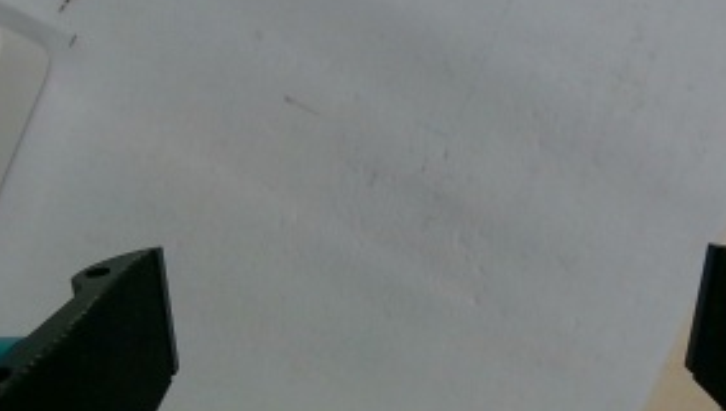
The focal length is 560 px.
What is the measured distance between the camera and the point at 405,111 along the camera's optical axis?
223mm

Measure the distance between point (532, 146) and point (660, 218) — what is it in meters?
0.063

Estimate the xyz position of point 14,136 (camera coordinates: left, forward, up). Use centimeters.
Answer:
(13.0, 21.0, 2.6)

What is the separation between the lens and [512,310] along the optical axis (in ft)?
0.741

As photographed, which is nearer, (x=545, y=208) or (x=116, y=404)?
(x=116, y=404)

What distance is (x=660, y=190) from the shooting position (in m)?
0.229

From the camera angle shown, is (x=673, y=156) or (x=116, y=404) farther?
(x=673, y=156)

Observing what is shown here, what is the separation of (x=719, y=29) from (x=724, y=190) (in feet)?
0.218

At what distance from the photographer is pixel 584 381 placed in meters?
0.228

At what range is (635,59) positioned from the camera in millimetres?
228

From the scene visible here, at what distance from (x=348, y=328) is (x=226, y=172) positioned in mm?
79

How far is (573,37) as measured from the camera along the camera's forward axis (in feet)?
0.743

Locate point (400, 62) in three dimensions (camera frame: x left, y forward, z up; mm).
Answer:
(-15, 223, 56)

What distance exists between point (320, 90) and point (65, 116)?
99 mm

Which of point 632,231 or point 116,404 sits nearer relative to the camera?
point 116,404

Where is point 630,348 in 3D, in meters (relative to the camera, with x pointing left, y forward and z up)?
(-0.113, 0.229, -0.060)

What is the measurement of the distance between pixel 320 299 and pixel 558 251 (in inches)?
3.91

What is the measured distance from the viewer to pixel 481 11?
22.4 centimetres

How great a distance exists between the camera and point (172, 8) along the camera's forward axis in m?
0.218

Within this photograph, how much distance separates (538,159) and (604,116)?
3.3 cm

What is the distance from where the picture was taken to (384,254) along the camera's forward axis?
0.223m
